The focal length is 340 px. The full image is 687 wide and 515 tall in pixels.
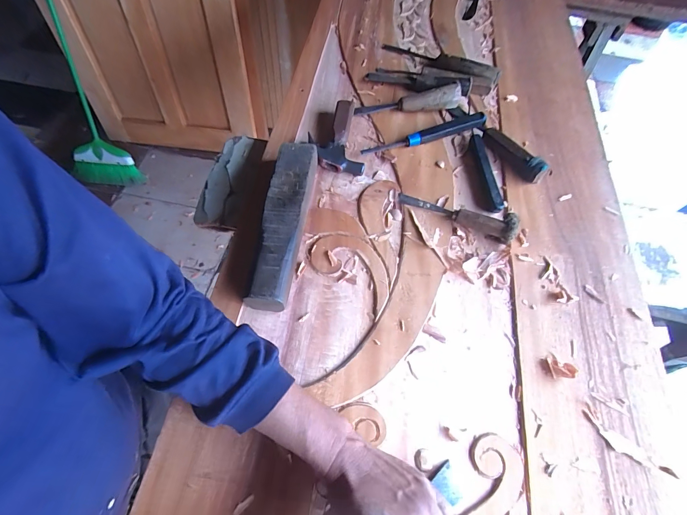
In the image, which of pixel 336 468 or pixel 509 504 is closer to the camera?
pixel 336 468

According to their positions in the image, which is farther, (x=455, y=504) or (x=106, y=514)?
(x=455, y=504)

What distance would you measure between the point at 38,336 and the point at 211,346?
0.416ft

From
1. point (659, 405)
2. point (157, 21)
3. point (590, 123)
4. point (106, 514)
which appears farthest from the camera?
point (157, 21)

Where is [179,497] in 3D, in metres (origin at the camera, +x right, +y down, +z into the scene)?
(-0.168, 0.245, 0.346)

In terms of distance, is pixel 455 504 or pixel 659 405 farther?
pixel 659 405

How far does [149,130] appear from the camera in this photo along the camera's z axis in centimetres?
163.2

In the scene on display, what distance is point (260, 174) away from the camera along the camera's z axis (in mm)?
573

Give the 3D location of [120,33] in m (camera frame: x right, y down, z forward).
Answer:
(-0.863, -0.869, 1.313)

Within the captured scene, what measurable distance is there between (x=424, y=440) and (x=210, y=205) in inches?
18.16

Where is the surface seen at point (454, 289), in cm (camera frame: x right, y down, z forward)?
(15.5, 4.4, 47.3)

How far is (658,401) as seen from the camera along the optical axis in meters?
0.407

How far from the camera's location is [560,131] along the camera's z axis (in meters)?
0.623

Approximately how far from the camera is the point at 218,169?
0.587m

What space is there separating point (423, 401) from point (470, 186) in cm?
35.3

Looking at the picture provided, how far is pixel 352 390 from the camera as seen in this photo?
404mm

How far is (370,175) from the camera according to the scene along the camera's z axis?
566 millimetres

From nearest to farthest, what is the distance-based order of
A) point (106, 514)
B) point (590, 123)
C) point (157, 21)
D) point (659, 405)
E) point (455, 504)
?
point (106, 514)
point (455, 504)
point (659, 405)
point (590, 123)
point (157, 21)

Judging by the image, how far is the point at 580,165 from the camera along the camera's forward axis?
58.7 cm

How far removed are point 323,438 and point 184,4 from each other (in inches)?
59.32

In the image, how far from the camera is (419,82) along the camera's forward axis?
0.644 meters

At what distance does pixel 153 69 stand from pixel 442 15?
1.220 meters

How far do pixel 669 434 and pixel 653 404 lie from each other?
1.24 inches
